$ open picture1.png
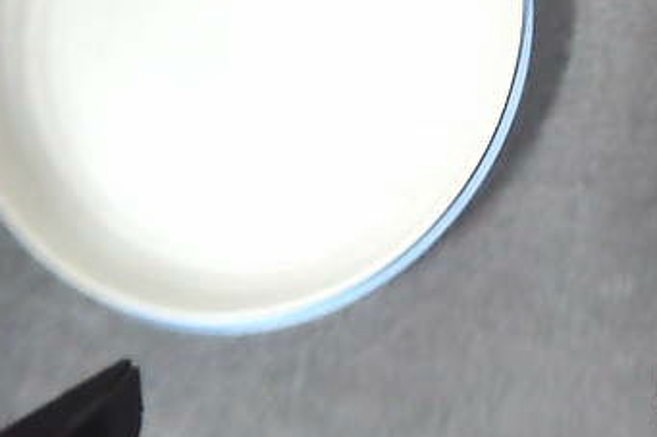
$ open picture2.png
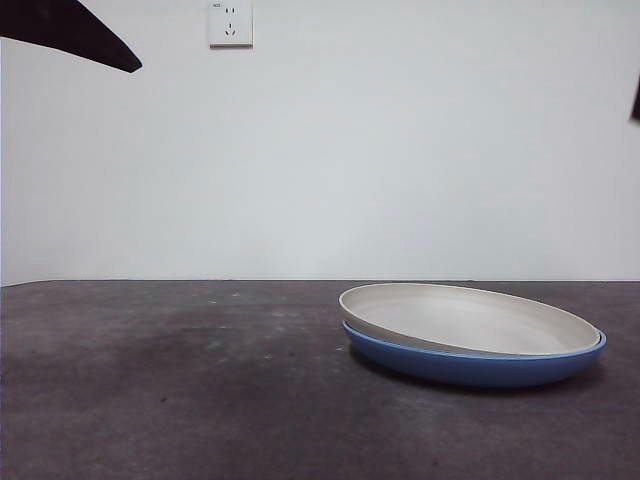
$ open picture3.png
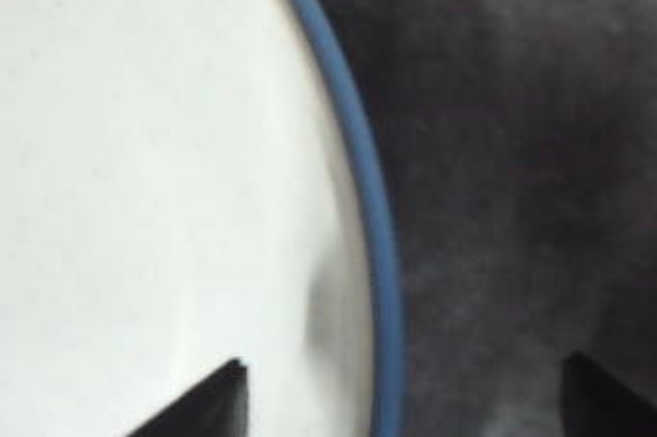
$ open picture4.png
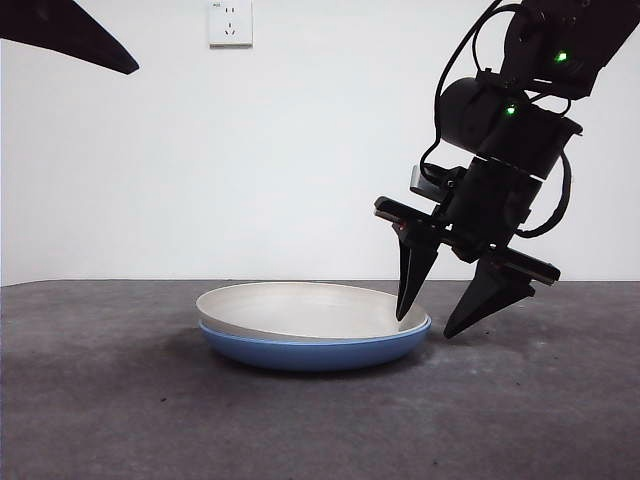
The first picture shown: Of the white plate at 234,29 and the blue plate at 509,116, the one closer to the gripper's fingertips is the blue plate.
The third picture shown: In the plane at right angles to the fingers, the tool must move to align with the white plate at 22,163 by 0.07 meters left and 0.02 meters up.
